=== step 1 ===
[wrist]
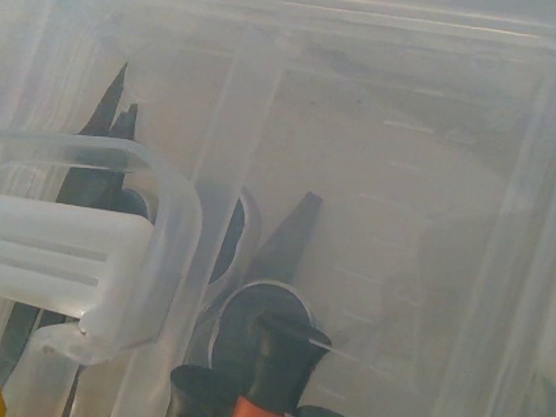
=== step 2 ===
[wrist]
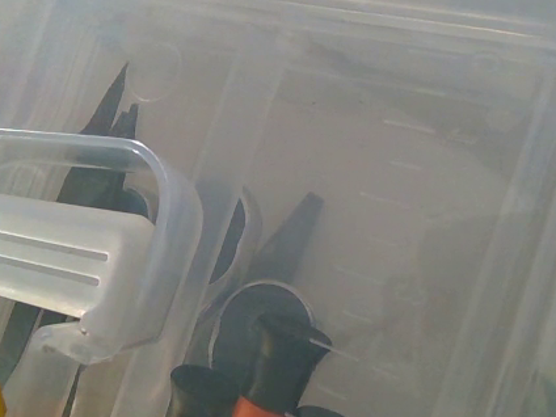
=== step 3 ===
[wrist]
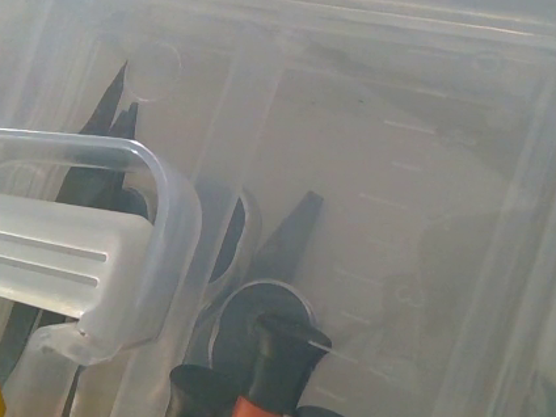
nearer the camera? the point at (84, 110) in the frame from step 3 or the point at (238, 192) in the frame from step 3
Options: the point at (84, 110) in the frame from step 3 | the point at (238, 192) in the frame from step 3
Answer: the point at (238, 192) in the frame from step 3
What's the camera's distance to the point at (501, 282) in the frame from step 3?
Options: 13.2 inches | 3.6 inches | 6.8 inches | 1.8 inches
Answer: 6.8 inches
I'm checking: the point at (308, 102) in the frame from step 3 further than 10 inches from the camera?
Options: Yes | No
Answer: No
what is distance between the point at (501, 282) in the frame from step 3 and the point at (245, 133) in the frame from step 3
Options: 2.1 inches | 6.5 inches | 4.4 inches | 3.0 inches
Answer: 4.4 inches
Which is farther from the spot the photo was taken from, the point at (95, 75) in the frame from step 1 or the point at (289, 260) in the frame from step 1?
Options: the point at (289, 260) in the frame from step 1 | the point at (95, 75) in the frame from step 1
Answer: the point at (95, 75) in the frame from step 1
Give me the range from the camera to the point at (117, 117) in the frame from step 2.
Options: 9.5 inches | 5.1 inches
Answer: 9.5 inches
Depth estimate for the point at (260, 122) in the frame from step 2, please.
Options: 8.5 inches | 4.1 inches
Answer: 8.5 inches
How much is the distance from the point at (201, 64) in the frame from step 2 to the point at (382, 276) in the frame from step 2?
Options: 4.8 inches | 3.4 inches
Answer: 4.8 inches
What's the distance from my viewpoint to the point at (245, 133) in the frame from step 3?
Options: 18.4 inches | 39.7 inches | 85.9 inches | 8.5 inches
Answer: 8.5 inches
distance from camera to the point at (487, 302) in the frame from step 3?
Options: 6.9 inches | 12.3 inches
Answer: 6.9 inches
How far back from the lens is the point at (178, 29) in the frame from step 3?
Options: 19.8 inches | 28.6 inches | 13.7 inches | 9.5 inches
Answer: 9.5 inches
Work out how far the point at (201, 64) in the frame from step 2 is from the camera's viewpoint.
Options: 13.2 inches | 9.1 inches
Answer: 9.1 inches
